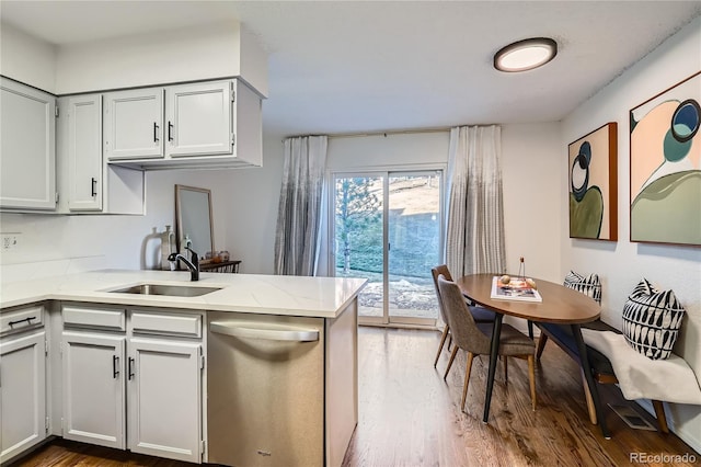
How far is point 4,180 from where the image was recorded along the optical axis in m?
1.92

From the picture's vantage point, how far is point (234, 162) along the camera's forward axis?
7.14ft

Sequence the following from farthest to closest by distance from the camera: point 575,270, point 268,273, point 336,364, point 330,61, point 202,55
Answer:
point 268,273, point 575,270, point 330,61, point 202,55, point 336,364

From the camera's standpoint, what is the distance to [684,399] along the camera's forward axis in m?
1.80

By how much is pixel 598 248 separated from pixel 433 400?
77.5 inches

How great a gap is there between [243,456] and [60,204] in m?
2.06

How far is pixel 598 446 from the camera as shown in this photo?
1886 mm

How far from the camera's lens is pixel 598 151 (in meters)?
2.76

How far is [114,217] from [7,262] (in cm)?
81

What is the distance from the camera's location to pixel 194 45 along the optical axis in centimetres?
198

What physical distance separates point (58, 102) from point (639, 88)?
405 cm

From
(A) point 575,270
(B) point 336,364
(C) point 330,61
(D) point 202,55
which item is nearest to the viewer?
(B) point 336,364

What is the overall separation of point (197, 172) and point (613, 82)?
4192 mm

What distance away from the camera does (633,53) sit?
7.27ft

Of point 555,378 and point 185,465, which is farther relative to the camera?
point 555,378

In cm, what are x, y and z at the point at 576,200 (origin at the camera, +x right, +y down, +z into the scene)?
(221, -33, 317)

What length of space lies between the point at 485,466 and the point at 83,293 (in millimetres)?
2370

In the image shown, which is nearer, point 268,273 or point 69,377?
point 69,377

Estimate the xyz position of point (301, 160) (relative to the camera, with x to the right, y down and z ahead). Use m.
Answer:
(-0.63, -0.94, 4.20)

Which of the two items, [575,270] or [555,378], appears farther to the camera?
[575,270]

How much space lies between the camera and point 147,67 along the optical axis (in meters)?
2.05

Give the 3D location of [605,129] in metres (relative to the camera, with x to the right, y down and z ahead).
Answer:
(2.07, -0.84, 2.64)

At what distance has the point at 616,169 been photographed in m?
2.56
